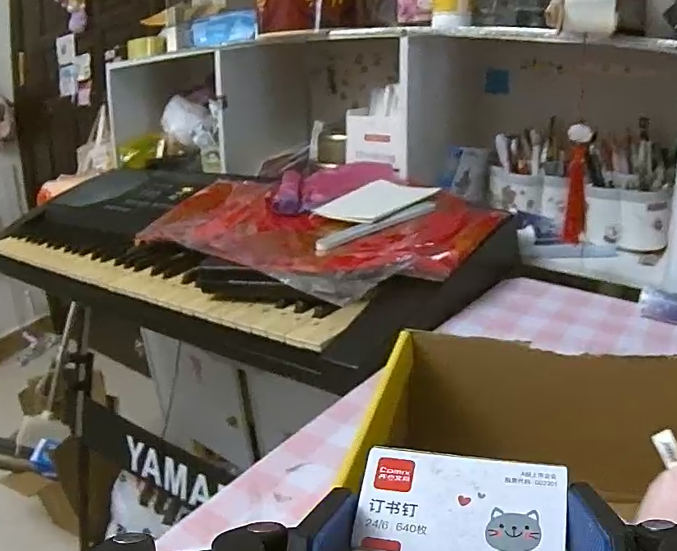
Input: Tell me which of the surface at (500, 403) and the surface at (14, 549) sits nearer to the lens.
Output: the surface at (500, 403)
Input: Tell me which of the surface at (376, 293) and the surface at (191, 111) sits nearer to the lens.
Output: the surface at (376, 293)
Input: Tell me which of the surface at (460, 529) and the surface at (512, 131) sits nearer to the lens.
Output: the surface at (460, 529)
